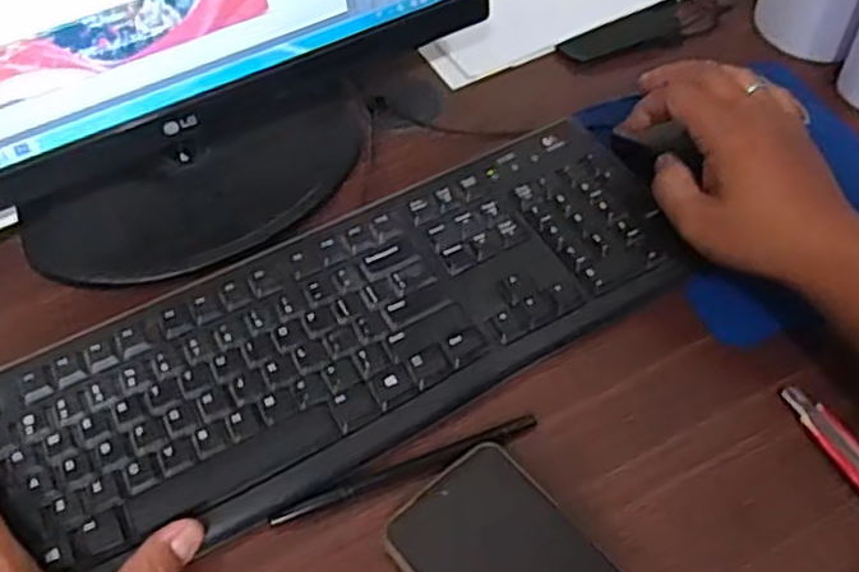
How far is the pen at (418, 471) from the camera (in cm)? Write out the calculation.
Opposite edges: (270, 516), (536, 423)
True size parallel to the image plane ≈ 14.5 cm
Size in the image = √((536 − 270)² + (516 − 423)²) = 282 px
Focal length ≈ 810 px
Depth = focal length × true size / size in the image = 810 × 14.5 / 282 = 41.6 cm
